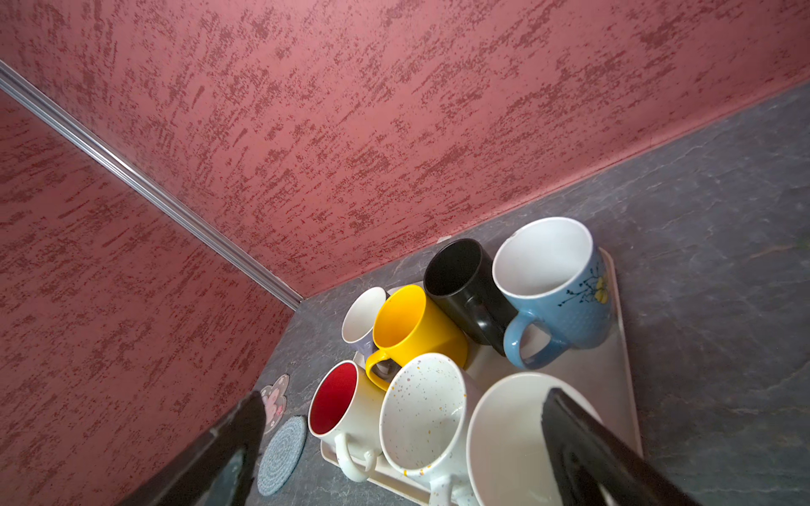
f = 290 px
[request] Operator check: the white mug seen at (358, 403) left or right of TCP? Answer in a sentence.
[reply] The lateral correction needed for the white mug seen at (358, 403) is to the left.
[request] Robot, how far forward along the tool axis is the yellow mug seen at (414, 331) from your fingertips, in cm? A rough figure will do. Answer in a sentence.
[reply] For the fingertips to be even with the yellow mug seen at (414, 331), the arm must advance 16 centimeters.
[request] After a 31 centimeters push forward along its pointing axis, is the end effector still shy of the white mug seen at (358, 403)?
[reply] no
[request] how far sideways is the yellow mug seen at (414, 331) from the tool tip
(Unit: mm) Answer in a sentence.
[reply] To line the gripper up with the yellow mug seen at (414, 331), it needs to move 18 millimeters right.
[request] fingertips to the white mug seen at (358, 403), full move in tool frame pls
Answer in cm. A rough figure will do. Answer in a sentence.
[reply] The TCP reaches the white mug seen at (358, 403) after a tool-frame translation of 4 centimeters left, 20 centimeters down and 15 centimeters forward.
